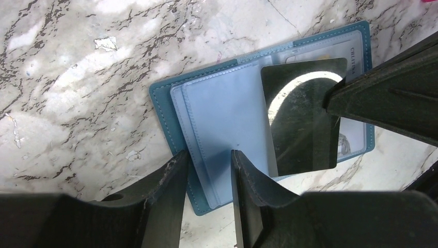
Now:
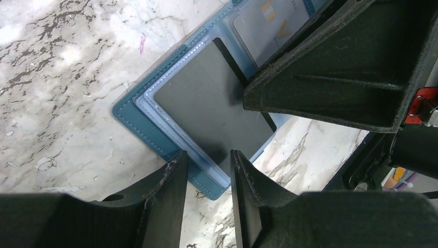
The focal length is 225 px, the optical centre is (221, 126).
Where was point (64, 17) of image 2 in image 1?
[162, 39]
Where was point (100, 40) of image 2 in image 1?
[186, 57]
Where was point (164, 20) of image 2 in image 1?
[239, 40]
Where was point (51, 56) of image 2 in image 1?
[149, 70]
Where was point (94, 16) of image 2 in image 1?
[183, 38]
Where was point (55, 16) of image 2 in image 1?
[156, 38]
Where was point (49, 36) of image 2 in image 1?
[149, 54]
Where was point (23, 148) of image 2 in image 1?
[120, 141]
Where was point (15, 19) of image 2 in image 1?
[128, 42]
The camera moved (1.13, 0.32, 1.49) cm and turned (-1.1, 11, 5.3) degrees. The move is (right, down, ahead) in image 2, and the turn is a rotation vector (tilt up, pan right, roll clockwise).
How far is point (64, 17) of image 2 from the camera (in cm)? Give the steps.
Match in image 1: (162, 39)
Lens distortion: small
Without the rotation = (162, 39) rotated by (1.1, -11, -5.3) degrees = (103, 35)
Parallax in x = 103 - 64 = 39 px
Pixels from centre = 103 - 221 = -118 px
Depth = (focal length · move right - pixels from centre · move ahead) / parallax = (225 · 1.13 - (-118) · 1.49) / 39 = (254.25 - (-175.82)) / 39 = 430.07 / 39 = 11.0 cm
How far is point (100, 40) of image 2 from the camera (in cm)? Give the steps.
Match in image 1: (186, 57)
Lens distortion: small
Without the rotation = (186, 57) rotated by (1.1, -11, -5.3) degrees = (133, 54)
Parallax in x = 133 - 100 = 33 px
Pixels from centre = 133 - 221 = -88 px
Depth = (focal length · move right - pixels from centre · move ahead) / parallax = (225 · 1.13 - (-88) · 1.49) / 33 = (254.25 - (-131.12)) / 33 = 385.37 / 33 = 11.7 cm
